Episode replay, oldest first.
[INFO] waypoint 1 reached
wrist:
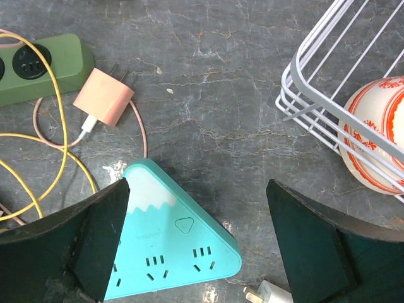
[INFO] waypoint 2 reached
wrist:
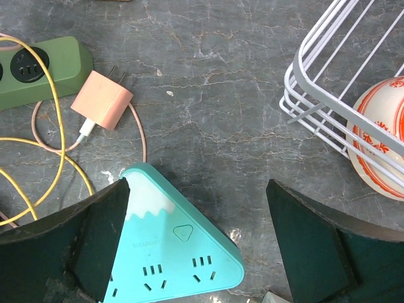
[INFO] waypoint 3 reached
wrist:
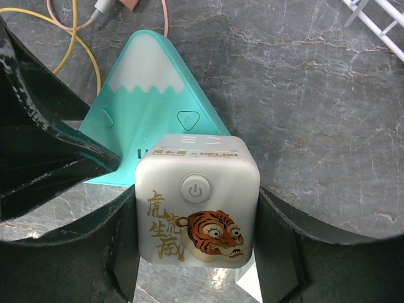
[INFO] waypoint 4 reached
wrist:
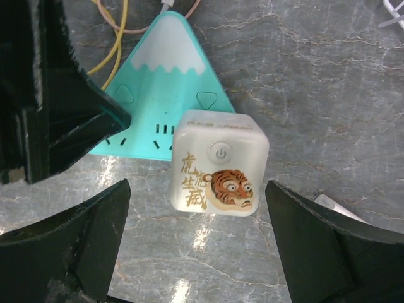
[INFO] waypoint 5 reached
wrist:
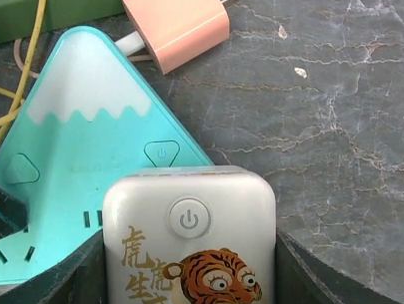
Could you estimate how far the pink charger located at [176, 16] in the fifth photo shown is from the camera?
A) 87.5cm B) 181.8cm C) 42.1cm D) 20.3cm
D

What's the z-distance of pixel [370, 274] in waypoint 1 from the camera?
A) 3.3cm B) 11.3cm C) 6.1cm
C

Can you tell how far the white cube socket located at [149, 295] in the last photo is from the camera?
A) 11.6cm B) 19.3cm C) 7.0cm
A

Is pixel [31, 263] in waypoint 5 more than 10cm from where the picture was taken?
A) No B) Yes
B

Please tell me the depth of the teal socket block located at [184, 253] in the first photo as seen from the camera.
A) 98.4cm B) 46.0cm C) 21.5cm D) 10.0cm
C

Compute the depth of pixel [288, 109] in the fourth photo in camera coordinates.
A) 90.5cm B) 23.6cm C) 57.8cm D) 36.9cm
B

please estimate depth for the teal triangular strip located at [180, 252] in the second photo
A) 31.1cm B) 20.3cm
B

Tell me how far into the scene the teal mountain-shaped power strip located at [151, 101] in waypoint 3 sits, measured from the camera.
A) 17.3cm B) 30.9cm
A

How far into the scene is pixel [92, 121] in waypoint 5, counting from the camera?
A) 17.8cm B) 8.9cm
A

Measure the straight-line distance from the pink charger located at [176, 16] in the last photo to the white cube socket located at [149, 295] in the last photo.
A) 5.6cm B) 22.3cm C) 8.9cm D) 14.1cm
D

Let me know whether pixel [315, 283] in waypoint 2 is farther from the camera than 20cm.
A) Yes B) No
B

